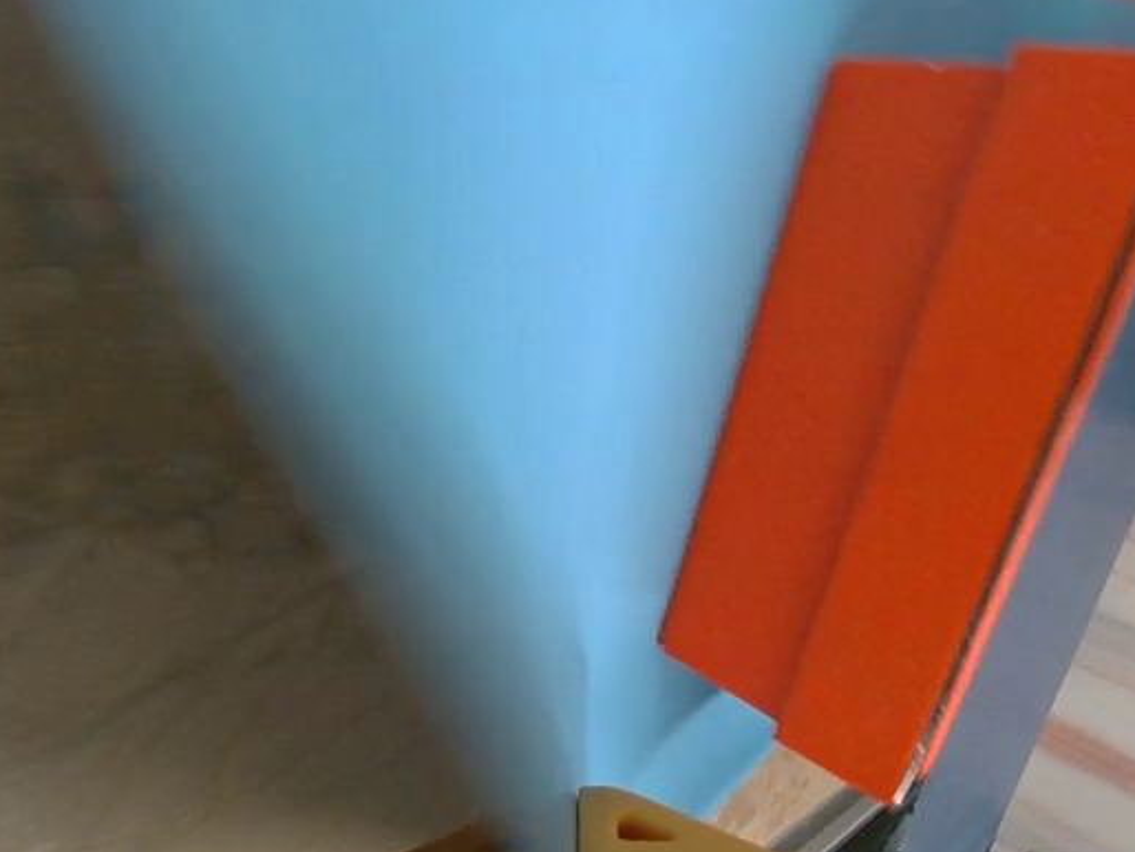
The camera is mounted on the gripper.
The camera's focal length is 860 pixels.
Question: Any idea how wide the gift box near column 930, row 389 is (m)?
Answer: 0.070

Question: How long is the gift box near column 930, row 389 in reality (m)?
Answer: 0.146

